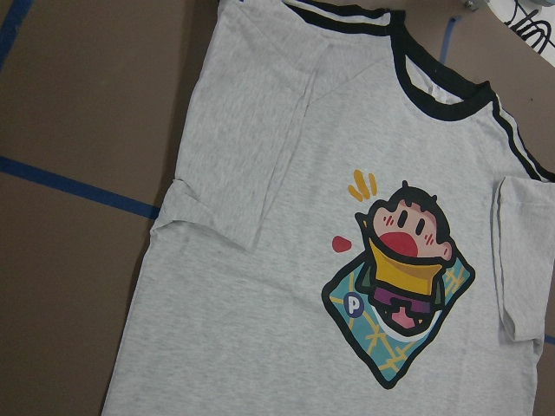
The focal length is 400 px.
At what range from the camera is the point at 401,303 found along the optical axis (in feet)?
1.400

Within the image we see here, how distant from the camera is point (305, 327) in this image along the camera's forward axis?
1.209ft

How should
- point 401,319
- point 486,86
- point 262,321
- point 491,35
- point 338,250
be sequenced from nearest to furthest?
point 262,321
point 338,250
point 401,319
point 486,86
point 491,35

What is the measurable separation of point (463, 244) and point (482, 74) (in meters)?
0.229

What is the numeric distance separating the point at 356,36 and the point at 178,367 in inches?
14.11

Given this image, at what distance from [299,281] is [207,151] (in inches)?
5.59

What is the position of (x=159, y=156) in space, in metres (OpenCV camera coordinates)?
(-0.093, -0.043, 0.319)

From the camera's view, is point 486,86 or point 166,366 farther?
point 486,86

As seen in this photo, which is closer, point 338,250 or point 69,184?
point 69,184

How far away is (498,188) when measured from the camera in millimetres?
512

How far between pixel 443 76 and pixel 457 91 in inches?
1.09

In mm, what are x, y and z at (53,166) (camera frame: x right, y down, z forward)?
(-157, -31, 281)

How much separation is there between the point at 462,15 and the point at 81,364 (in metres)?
0.566

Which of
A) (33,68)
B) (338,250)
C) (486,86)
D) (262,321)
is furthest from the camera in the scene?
(486,86)

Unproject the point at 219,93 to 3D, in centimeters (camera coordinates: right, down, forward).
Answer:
(-5.0, -10.0, 34.5)

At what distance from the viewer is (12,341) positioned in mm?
262

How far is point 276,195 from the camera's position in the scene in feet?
1.193

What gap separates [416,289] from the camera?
439mm

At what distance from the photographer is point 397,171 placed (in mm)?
437

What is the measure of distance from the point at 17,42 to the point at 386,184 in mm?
343

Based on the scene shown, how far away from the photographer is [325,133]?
0.394 meters

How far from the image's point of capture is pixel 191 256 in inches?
12.69
